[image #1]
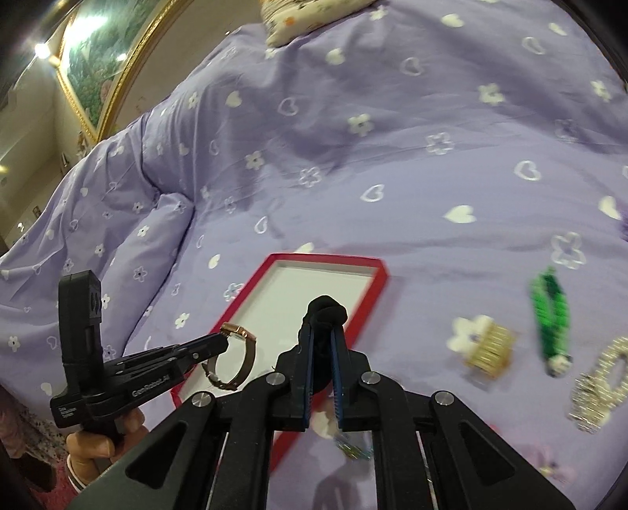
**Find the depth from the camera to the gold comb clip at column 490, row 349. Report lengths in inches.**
5.2

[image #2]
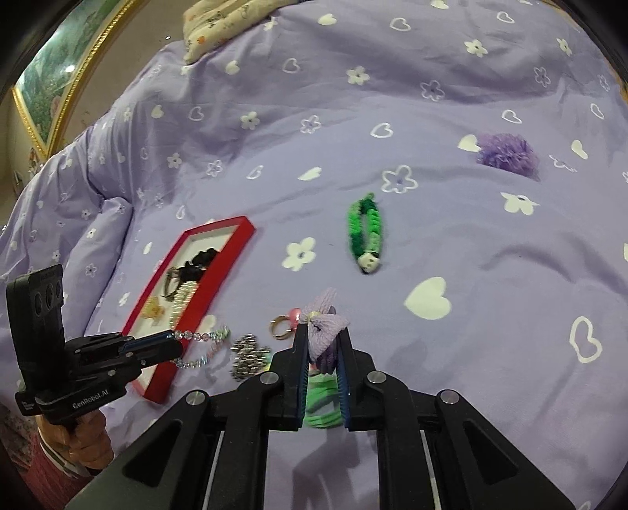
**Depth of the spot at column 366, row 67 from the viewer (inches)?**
13.0

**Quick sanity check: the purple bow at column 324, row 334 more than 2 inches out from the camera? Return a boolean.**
True

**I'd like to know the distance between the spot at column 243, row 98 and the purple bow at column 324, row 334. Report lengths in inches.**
21.0

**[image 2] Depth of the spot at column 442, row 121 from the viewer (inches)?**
11.6

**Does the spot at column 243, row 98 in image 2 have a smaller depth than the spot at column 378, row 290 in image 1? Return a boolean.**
False

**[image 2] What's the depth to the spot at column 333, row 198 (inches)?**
11.5

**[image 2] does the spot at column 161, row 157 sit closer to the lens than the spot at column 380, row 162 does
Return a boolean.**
False

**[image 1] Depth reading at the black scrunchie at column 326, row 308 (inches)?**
5.1

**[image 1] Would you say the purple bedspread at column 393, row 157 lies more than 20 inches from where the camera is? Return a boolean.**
False

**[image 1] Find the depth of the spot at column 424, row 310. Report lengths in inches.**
8.4

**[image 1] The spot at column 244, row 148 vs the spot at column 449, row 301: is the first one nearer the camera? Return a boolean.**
False

